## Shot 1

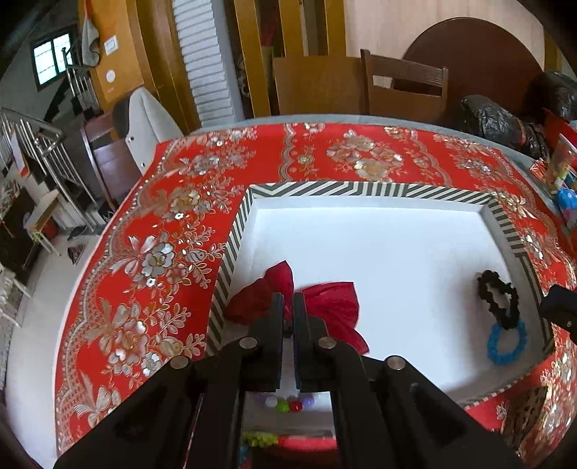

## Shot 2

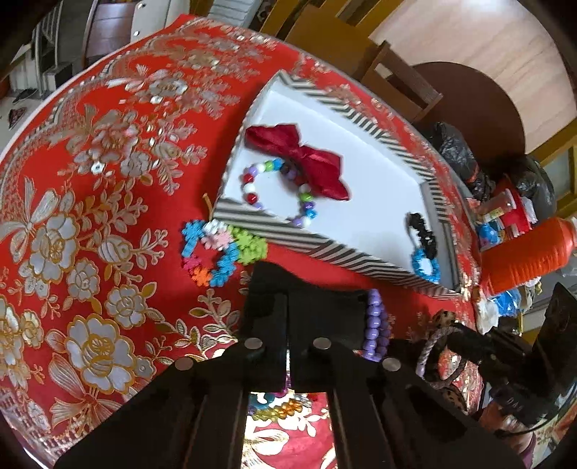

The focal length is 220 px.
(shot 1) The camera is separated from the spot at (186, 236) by 10.0 inches.
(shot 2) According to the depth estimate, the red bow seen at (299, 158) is 7.5 inches from the camera.
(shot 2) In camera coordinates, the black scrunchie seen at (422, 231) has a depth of 11.3 inches.
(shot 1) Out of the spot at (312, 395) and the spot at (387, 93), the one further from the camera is the spot at (387, 93).
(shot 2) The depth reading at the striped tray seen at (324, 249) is 6.5 inches.
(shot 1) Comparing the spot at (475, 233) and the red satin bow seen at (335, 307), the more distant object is the spot at (475, 233).
